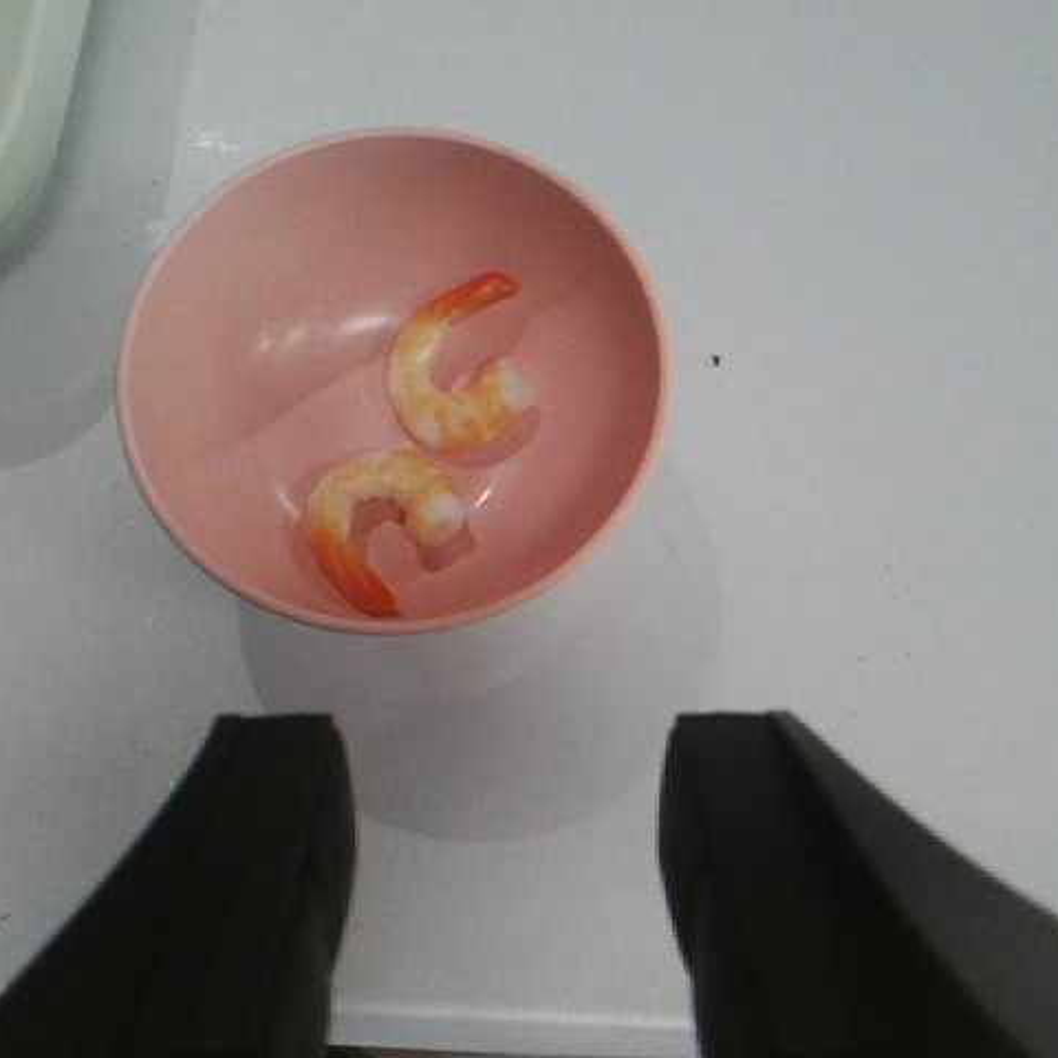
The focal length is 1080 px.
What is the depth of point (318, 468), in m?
0.310
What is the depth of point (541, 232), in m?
0.296
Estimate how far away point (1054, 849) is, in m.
0.288
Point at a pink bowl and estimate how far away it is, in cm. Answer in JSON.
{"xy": [274, 303], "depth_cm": 30.5}
